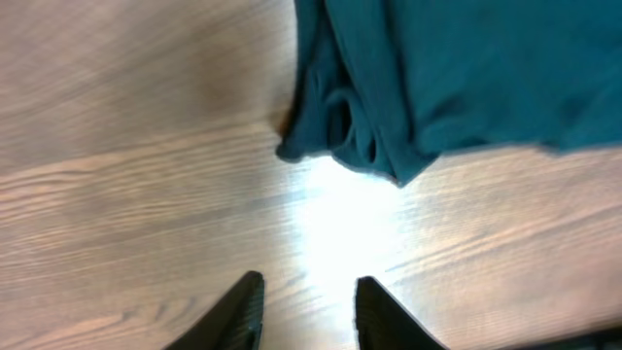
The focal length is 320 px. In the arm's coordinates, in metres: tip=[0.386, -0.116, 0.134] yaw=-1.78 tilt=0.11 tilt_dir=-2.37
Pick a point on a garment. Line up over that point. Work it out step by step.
Garment: at (434, 77)
Where the gripper would land: (291, 117)
Error right in the picture ≈ 0.100 m
Error up in the picture ≈ 0.027 m
Picture right, in the arm's axes = (cos(yaw), sin(yaw)) = (cos(-1.78), sin(-1.78)) = (-0.208, -0.978)
Picture up, in the arm's axes = (-sin(yaw), cos(yaw)) = (0.978, -0.208)
Move = error right × picture right + error up × picture up = 0.100 × (-0.208, -0.978) + 0.027 × (0.978, -0.208) = (0.006, -0.103) m
New position = tip + move = (0.386, -0.116) + (0.006, -0.103) = (0.392, -0.219) m
Distance to move = √(0.006² + (-0.103)²) = 0.103 m
Lined up already (within 0.02 m)? 0.103 ≥ 0.02, so no
